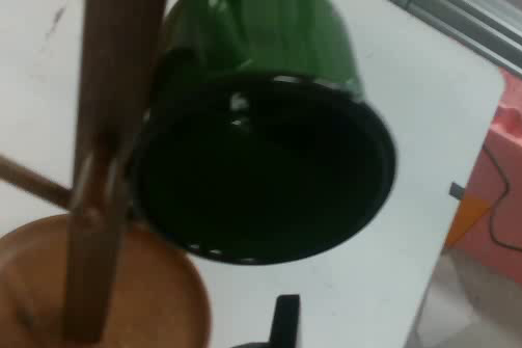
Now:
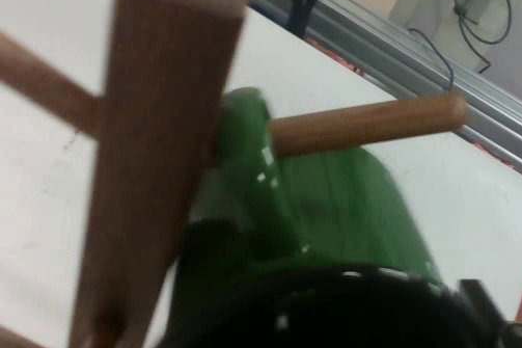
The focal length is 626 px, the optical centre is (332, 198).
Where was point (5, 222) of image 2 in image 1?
[2, 103]
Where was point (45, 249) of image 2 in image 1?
[41, 127]
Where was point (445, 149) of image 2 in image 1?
[407, 34]
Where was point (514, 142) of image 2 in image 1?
[475, 30]
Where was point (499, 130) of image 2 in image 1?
[461, 18]
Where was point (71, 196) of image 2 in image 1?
[59, 80]
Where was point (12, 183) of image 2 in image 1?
[4, 68]
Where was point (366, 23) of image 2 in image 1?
out of view
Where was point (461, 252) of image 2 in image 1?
[420, 128]
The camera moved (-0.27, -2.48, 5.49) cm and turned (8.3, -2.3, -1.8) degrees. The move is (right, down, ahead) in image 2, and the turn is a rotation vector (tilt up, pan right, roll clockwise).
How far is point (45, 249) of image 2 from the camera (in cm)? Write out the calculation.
In image 1: (41, 127)
Lens distortion: small
Without the rotation = (41, 127) rotated by (-8.3, 2.3, 1.8) degrees = (74, 210)
Parallax in y = 210 − 249 = -39 px
Pixels from centre = 210 − 198 = 12 px
Depth = (focal length × move down − pixels from centre × move ahead) ÷ parallax = (626 × (-2.48) − 12 × 5.49) ÷ (-39) = (-1552.48 − 65.88) ÷ (-39) = -1618.36 ÷ (-39) = 41.5 cm
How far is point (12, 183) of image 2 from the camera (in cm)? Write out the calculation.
In image 1: (4, 68)
Lens distortion: small
Without the rotation = (4, 68) rotated by (-8.3, 2.3, 1.8) degrees = (44, 153)
Parallax in x = 44 − 12 = 32 px
Pixels from centre = 44 − 332 = -288 px
Depth = (focal length × move right − pixels from centre × move ahead) ÷ parallax = (626 × (-0.27) − (-288) × 5.49) ÷ 32 = (-169.02 − (-1581.12)) ÷ 32 = 1412.1 ÷ 32 = 44.1 cm
